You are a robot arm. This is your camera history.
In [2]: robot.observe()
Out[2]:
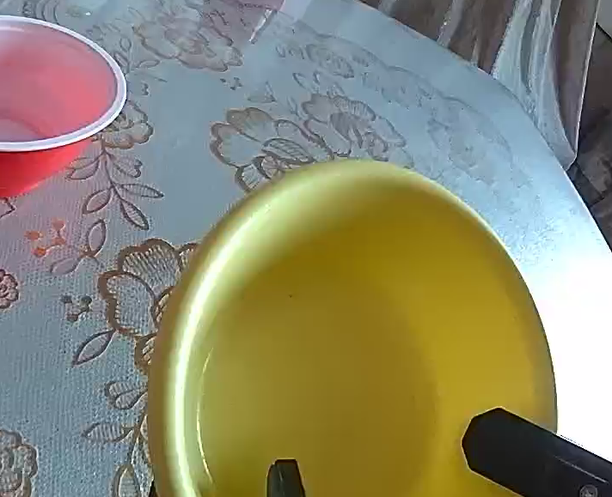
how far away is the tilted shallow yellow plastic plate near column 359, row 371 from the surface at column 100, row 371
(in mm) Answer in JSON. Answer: {"value_mm": 112}
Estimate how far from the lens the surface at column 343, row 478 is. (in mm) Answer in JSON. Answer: {"value_mm": 139}
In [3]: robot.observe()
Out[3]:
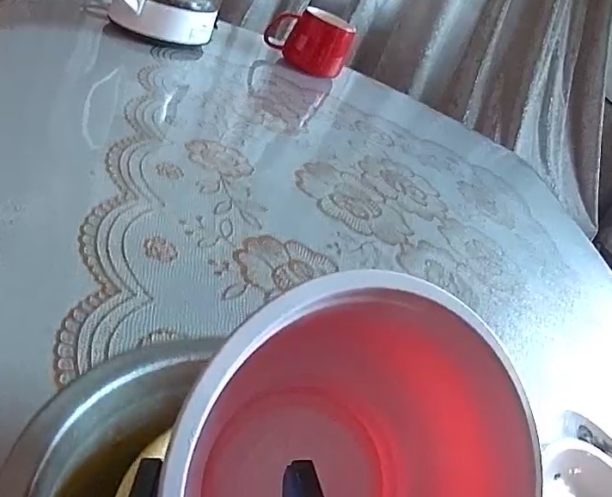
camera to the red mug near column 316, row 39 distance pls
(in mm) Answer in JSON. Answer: {"value_mm": 703}
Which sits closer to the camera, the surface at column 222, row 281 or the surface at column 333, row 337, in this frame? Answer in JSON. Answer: {"value": "surface at column 333, row 337"}
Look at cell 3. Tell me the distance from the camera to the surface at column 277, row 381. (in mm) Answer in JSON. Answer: {"value_mm": 163}
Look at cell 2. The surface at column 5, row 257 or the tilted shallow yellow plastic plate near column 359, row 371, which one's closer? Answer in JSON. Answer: {"value": "tilted shallow yellow plastic plate near column 359, row 371"}
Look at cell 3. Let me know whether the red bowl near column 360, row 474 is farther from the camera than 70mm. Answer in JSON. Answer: {"value": true}
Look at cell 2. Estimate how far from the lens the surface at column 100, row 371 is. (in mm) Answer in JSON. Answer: {"value_mm": 198}
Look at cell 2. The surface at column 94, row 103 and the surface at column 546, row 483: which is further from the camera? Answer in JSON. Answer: {"value": "surface at column 94, row 103"}
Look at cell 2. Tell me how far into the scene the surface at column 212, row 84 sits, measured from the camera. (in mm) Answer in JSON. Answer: {"value_mm": 379}
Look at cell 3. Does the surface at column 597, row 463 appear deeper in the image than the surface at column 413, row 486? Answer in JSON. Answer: {"value": true}
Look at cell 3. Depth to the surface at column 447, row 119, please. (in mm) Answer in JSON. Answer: {"value_mm": 926}
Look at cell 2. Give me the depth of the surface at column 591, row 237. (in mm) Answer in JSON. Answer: {"value_mm": 661}
